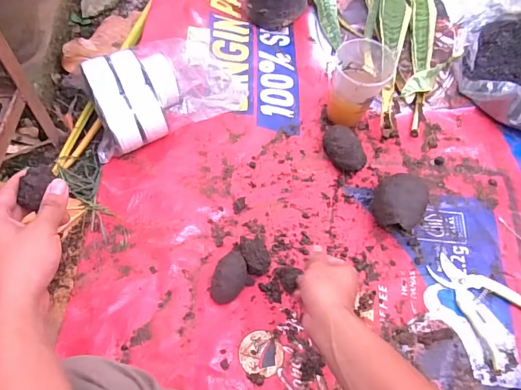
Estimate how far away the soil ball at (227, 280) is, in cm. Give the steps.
Edges: (244, 258), (211, 299)
Actual size ≈ 7.3 cm
Apparent size = √((244 - 211)² + (299 - 258)²) = 53 px
Focal length ≈ 420 px
Depth = focal length × actual size / apparent size = 420 × 7.3 / 53 = 57.8 cm
